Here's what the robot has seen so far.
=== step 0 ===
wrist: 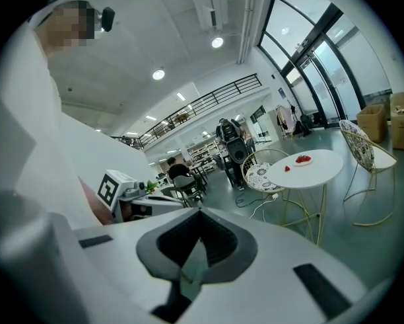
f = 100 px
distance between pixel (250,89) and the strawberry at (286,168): 5.41 meters
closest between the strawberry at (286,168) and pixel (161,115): the strawberry at (286,168)
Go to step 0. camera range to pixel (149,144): 5.53 meters
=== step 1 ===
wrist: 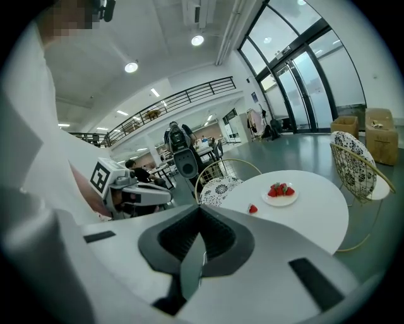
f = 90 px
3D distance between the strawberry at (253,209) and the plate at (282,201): 0.11 meters
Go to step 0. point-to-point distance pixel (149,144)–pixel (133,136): 1.40 meters
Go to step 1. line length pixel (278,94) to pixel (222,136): 3.41 meters
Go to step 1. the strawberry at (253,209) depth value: 0.30 meters
